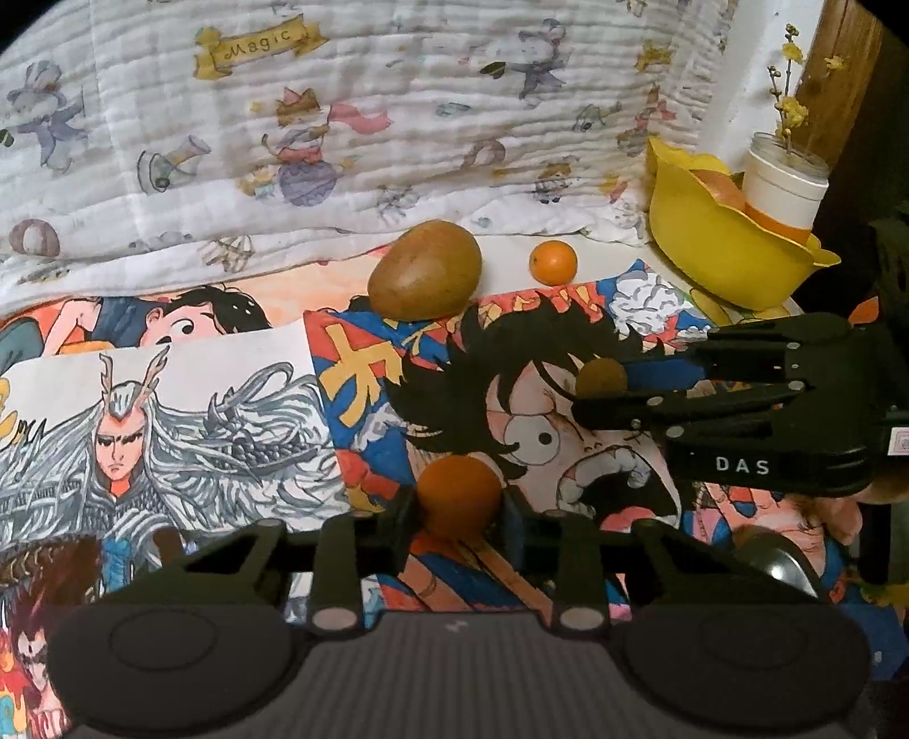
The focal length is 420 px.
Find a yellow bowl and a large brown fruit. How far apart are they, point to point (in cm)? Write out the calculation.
Yellow bowl: pixel (753, 268), depth ≈ 28.2 cm
Large brown fruit: pixel (427, 278), depth ≈ 21.6 cm
Gap in the image plane ≈ 27.0 cm
Depth gap = 28.2 - 21.6 = 6.6 cm
Distance = √(gap in the image plane² + depth gap²) = √(27.0² + 6.6²) = 27.8 cm
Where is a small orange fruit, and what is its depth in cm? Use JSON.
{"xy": [554, 260], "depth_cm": 27.9}
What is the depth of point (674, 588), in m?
0.065
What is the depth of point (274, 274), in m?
0.242
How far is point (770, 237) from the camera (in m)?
0.243
